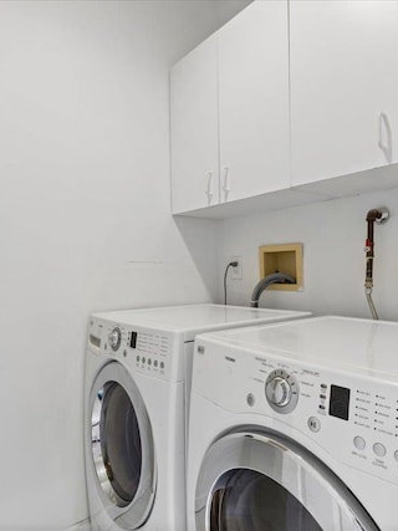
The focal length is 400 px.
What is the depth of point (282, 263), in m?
1.73
